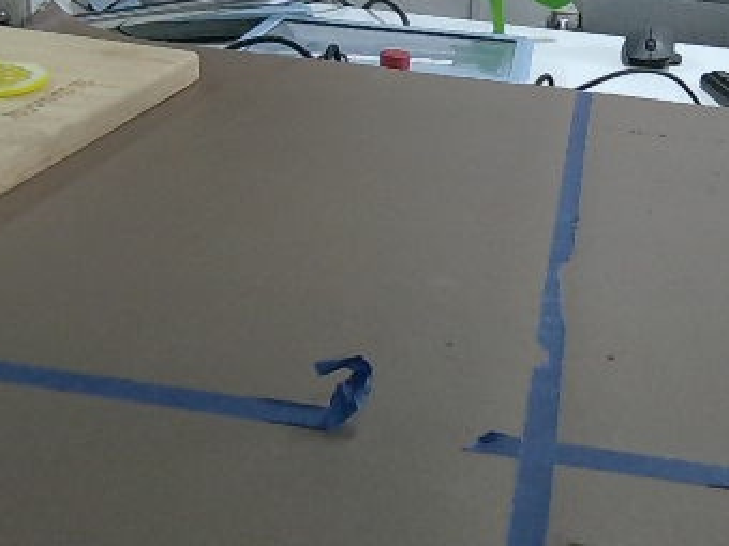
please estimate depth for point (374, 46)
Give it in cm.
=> It's roughly 102.1 cm from the lens.
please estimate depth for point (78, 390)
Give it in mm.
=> Maybe 311 mm.
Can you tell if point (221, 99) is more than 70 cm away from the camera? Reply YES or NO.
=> NO.
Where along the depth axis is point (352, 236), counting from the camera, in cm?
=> Somewhere near 41.9 cm.
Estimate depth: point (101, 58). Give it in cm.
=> 57.6 cm.
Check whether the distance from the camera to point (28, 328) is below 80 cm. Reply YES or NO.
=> YES.
